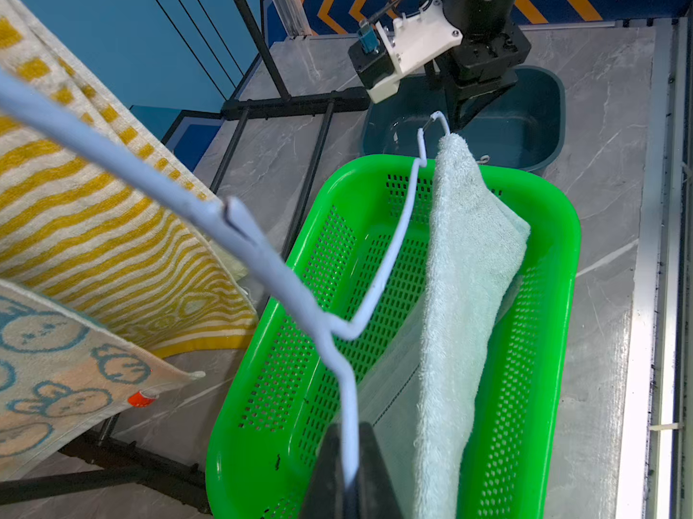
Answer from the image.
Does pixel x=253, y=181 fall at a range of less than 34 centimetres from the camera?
nope
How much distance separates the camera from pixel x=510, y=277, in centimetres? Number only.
30.9
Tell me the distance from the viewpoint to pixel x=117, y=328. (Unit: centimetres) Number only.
33.7
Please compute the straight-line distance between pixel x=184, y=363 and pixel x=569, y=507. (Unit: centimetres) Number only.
46.6
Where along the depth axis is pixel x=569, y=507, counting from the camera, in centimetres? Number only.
28.2
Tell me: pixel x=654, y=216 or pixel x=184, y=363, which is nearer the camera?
pixel x=654, y=216
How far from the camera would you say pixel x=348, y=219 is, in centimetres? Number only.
41.5
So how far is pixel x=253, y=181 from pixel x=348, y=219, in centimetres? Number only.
24.7
